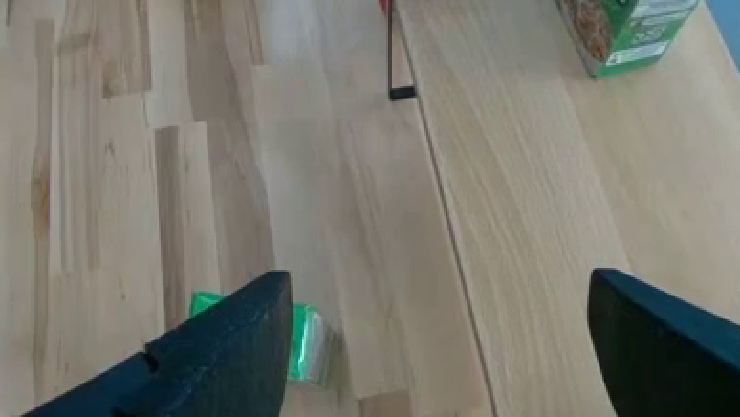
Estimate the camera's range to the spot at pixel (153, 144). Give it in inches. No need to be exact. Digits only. 21
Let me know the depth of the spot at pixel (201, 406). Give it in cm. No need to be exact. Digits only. 7
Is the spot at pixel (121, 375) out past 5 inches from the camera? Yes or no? No.
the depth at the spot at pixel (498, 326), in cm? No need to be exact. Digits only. 32
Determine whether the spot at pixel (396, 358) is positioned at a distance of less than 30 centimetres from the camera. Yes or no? No.
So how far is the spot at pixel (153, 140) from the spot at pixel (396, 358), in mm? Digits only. 274
